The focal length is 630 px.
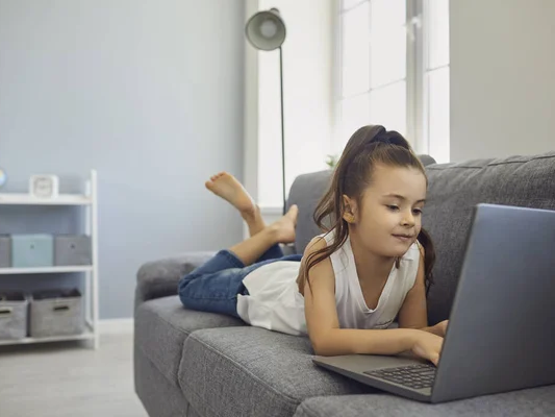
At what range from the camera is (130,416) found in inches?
90.3

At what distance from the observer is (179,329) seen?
5.78 ft

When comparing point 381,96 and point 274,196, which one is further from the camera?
point 274,196

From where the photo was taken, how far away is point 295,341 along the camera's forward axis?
1430 millimetres

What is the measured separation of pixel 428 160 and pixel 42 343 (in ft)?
8.36

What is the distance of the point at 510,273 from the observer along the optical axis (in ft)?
2.72

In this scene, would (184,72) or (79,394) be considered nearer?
(79,394)

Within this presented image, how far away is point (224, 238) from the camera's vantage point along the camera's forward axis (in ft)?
13.4

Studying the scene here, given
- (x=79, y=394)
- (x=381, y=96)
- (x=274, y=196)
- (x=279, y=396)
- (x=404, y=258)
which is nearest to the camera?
(x=279, y=396)

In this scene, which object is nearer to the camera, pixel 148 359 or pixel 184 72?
pixel 148 359

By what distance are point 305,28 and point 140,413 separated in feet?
8.13

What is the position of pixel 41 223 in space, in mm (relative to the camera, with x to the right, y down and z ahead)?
(-1354, 86, 3653)

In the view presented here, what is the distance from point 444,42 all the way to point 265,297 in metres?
1.63

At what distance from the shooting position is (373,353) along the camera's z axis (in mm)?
1147

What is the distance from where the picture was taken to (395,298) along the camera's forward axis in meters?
1.41

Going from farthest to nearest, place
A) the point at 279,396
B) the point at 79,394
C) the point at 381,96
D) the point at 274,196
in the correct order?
the point at 274,196 > the point at 381,96 > the point at 79,394 > the point at 279,396

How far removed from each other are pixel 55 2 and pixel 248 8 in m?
1.16

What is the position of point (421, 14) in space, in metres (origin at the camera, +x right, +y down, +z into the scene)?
(0.65, -0.88, 2.86)

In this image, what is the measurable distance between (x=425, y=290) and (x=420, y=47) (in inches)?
67.8

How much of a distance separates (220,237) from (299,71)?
1.15 m

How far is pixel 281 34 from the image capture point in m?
3.15

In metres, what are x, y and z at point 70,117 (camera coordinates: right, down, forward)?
(-1.21, -0.53, 3.72)

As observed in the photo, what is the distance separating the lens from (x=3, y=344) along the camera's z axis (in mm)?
3434
